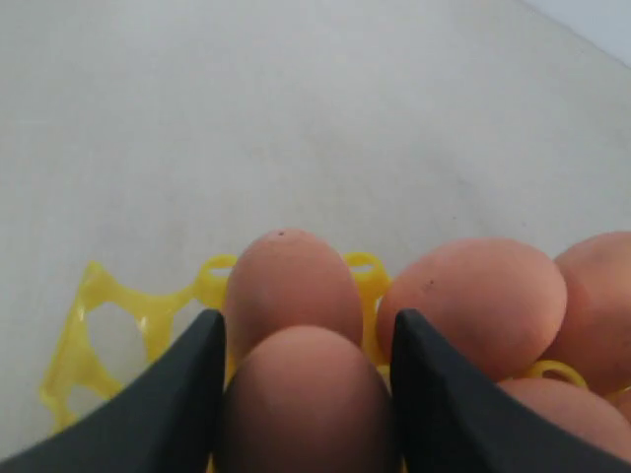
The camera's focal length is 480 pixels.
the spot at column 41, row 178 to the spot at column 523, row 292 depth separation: 0.13 m
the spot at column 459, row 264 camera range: 0.14 m
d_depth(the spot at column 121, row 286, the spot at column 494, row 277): 0.07 m
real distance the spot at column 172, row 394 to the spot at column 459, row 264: 0.09 m
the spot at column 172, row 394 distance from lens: 0.08 m
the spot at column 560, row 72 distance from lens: 0.39 m
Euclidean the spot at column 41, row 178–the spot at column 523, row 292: 0.23 m
